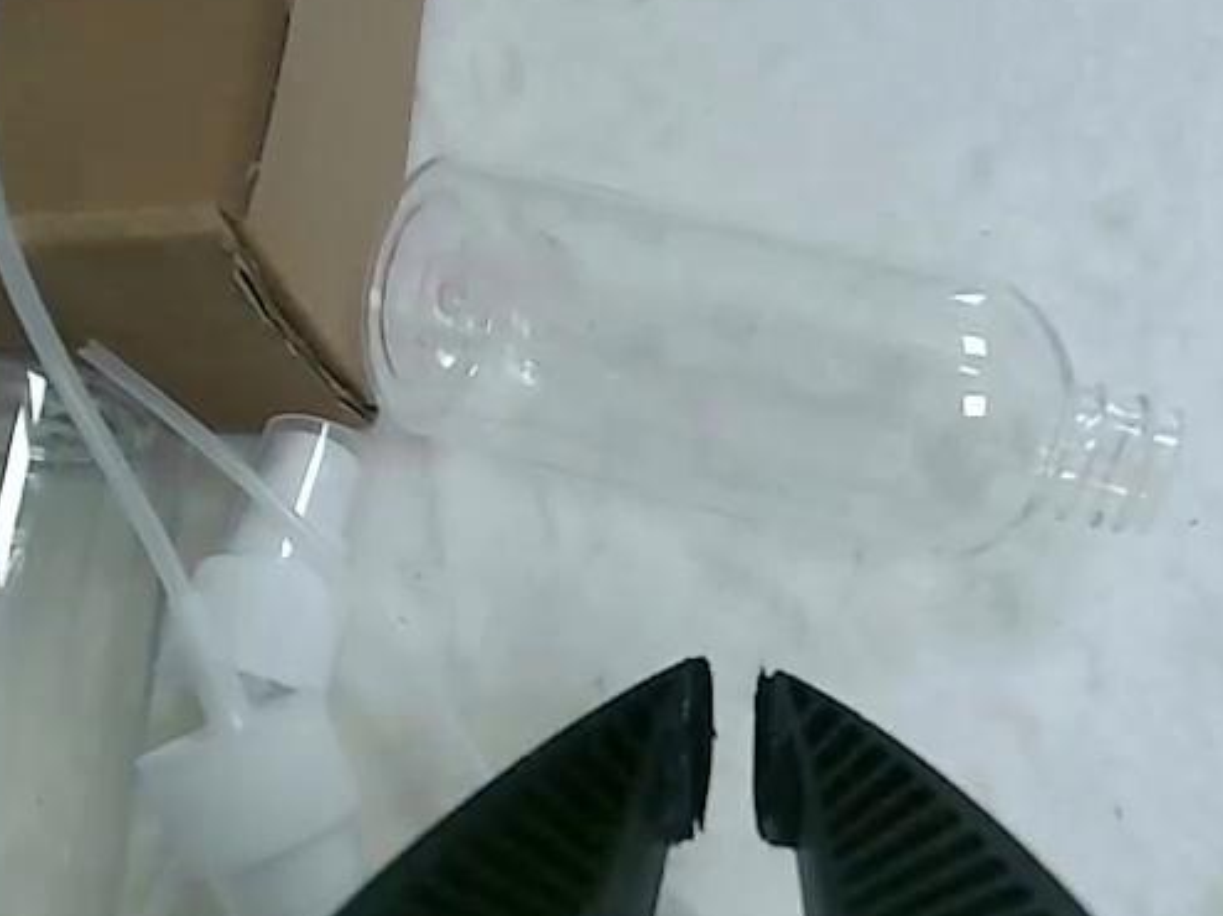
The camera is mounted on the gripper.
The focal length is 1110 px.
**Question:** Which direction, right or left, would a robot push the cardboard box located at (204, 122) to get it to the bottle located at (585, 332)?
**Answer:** right

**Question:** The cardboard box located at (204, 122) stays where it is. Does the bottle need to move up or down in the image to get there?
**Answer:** up

